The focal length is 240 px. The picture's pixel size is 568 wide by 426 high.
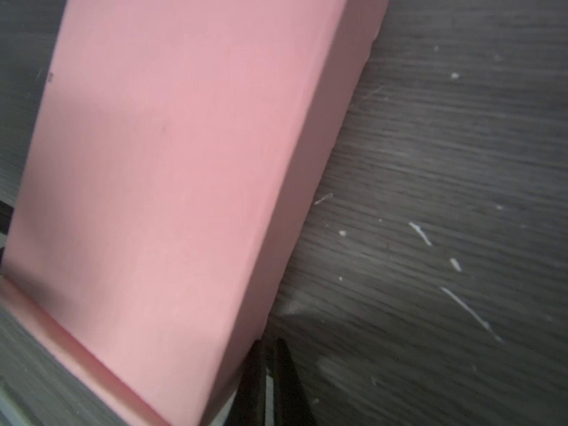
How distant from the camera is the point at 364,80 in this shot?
0.301 feet

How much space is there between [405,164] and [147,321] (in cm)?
9.9

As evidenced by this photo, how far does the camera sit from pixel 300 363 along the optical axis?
0.095m

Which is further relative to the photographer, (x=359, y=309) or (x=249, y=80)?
(x=359, y=309)

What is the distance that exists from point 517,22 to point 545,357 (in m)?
0.095

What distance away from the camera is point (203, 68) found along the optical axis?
0.231 feet

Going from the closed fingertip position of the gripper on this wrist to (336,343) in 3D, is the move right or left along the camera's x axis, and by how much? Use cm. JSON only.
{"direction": "right", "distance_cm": 2.6}

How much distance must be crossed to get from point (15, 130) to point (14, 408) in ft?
0.602

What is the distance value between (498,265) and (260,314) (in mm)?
77

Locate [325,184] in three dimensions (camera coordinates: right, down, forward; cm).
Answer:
(1.6, -1.0, 9.4)

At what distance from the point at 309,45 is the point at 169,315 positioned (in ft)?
0.264

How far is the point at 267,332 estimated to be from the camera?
0.099 meters

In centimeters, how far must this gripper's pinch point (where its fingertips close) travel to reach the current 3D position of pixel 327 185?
6.6

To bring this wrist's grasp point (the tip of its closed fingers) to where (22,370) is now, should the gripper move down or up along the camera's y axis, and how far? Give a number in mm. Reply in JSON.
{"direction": "down", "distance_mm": 49}

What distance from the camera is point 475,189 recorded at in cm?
8.1

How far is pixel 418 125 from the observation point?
0.282ft

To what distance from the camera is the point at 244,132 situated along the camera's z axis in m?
0.066

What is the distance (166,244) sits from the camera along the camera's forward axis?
0.072m

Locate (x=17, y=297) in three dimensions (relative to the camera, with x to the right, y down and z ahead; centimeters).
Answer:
(-10.6, 3.1, 8.8)

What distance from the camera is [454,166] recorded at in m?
0.082

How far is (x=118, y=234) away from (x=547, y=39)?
14.5cm

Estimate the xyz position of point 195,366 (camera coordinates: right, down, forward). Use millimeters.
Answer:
(-25, 40, 65)

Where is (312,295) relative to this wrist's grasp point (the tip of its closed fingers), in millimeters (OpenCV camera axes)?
(18, -21, 1)

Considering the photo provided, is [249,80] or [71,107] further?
[71,107]
